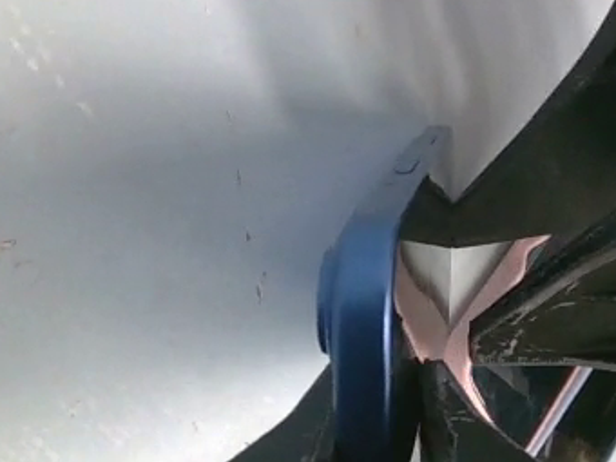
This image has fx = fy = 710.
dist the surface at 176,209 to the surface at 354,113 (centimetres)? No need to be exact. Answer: 6cm
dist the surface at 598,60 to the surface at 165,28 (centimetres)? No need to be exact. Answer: 12cm
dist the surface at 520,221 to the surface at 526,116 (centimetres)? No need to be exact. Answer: 5cm
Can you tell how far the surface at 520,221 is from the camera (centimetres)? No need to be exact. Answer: 22cm
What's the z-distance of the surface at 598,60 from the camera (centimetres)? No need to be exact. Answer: 20cm
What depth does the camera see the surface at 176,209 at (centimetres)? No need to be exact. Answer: 17cm
